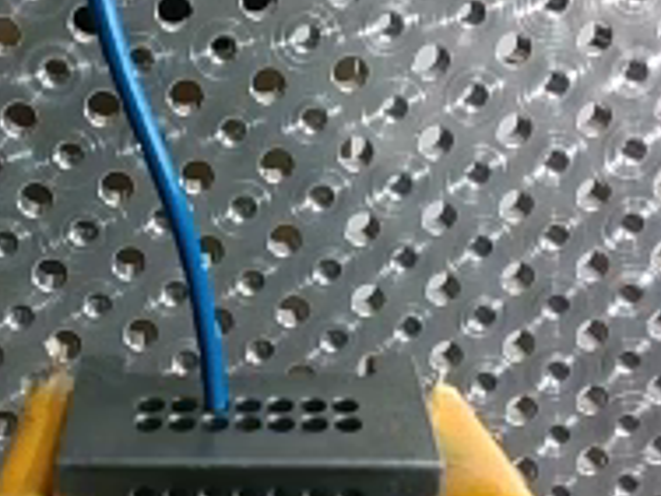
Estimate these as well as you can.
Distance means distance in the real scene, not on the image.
d(point x=89, y=47, point x=167, y=318):
7.2 cm
measured distance point x=363, y=75 to point x=19, y=279:
9.9 cm
point x=511, y=26 z distance from camera:
26.1 cm
point x=167, y=318 depth value:
27.0 cm
